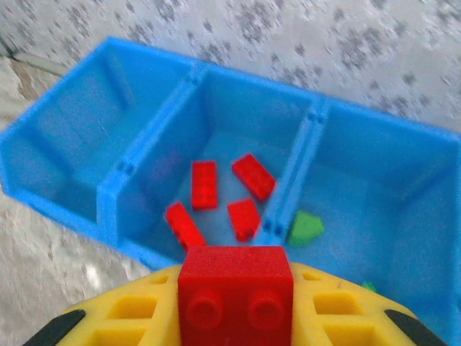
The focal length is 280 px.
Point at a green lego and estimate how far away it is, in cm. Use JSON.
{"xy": [307, 226], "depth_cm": 32.0}
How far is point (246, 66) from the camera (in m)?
0.362
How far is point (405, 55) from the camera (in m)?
0.268
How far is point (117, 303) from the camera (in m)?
0.068
